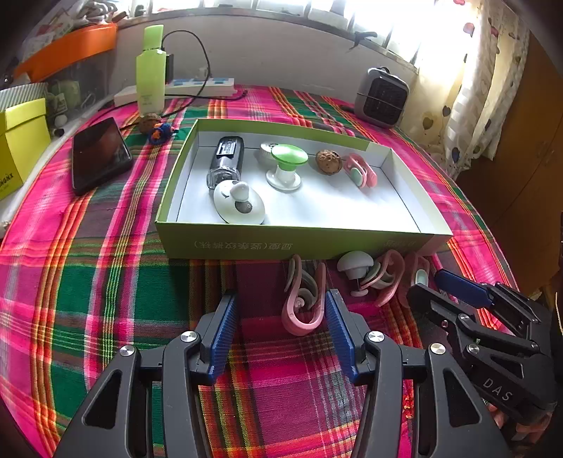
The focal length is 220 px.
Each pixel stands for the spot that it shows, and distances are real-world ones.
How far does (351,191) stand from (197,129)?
0.574 feet

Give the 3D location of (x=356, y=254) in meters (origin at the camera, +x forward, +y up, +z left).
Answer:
(0.142, -0.010, -0.051)

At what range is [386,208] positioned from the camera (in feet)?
0.70

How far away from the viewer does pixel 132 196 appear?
156mm

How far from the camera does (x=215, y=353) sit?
71mm

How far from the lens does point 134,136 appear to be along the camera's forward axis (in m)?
0.21

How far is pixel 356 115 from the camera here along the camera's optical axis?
413 millimetres

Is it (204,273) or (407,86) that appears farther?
(407,86)

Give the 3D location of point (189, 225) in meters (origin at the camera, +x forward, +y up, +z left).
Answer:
(0.108, 0.007, 0.049)

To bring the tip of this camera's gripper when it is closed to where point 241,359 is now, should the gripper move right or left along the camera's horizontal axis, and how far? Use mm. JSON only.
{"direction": "left", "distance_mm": 22}

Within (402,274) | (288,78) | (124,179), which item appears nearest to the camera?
(402,274)

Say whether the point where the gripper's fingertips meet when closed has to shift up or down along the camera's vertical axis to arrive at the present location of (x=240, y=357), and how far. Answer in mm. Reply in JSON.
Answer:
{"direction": "down", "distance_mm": 31}

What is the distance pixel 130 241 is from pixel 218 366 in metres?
0.12

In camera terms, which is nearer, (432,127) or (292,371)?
(292,371)

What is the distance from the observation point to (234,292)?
0.11 meters

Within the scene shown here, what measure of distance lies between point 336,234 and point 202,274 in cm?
8.9

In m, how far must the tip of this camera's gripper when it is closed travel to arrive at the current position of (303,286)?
0.02

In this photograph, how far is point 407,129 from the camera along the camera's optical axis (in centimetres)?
61.7

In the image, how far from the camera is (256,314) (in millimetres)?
124

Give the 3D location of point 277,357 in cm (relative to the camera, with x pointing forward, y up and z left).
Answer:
(11.0, -6.7, 0.3)

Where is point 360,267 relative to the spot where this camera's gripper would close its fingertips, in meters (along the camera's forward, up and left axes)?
(0.006, 0.016, -0.052)

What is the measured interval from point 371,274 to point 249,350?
92mm

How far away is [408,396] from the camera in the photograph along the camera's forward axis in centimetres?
10.1

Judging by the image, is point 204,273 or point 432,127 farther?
point 432,127

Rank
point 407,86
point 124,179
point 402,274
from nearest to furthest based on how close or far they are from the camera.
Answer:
point 402,274 < point 124,179 < point 407,86

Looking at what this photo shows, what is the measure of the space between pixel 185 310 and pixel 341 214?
5.91 inches

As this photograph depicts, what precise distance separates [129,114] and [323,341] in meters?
0.42
